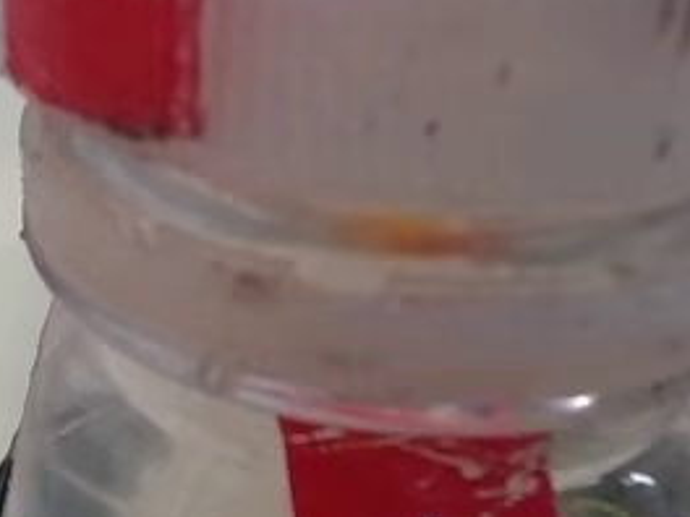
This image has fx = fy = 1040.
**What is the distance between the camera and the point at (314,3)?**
About 7.9 cm.

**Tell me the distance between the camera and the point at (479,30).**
About 8.4 cm.

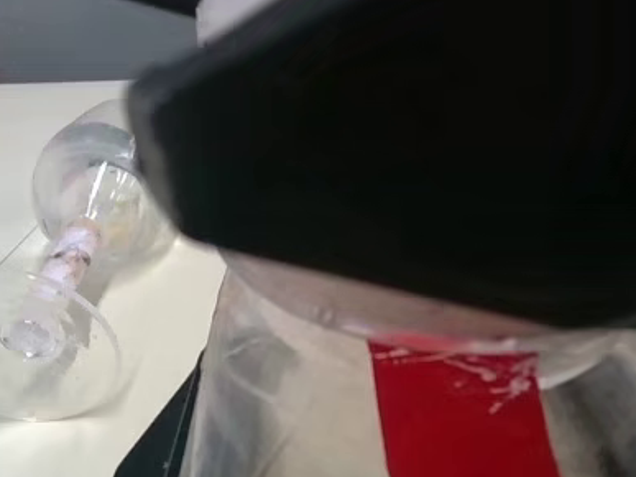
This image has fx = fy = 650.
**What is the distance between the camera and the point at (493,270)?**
About 6.8 cm.

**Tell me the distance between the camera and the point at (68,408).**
About 25.8 cm.

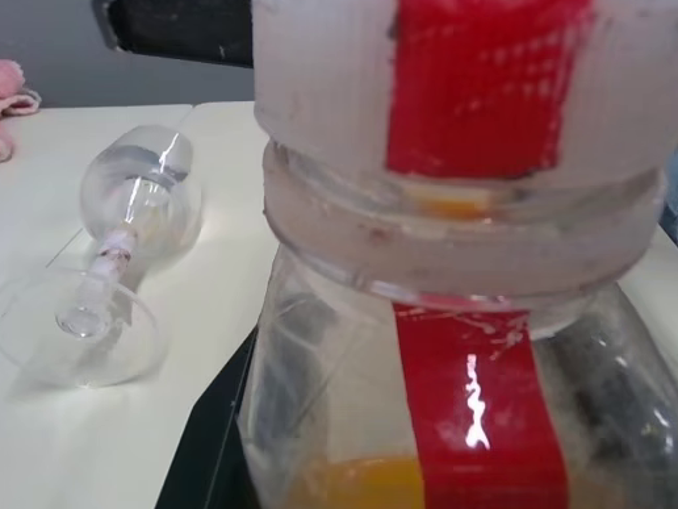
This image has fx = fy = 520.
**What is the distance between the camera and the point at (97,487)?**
About 22.1 cm.

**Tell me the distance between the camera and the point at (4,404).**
About 26.0 cm.

